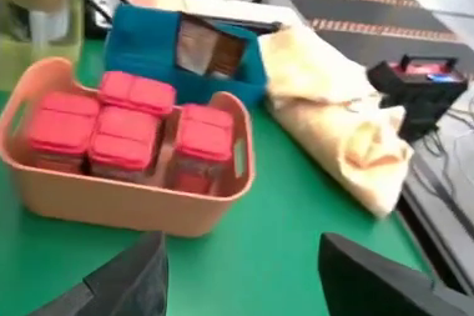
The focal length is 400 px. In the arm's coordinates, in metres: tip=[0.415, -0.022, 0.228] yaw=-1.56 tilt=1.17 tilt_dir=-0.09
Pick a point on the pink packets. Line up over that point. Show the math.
Pink packets: pixel (125, 133)
Where the gripper would land: below the picture
Gap right in the picture ≈ -0.050 m
Gap up in the picture ≈ 0.193 m
Picture right, in the arm's axes = (cos(yaw), sin(yaw)) = (cos(-1.56), sin(-1.56)) = (0.011, -1.000)
Picture up, in the arm's axes = (-sin(yaw), cos(yaw)) = (1.000, 0.011)
Move = gap right * picture right + gap up * picture up = -0.050 * (0.011, -1.000) + 0.193 * (1.000, 0.011) = (0.192, 0.052) m
New position = tip + move = (0.415, -0.022) + (0.192, 0.052) = (0.607, 0.030) m
Distance to move = sqrt(0.192^2 + 0.052^2) = 0.199 m
Already lined up (within 0.02 m)? 0.199 >= 0.02, so no
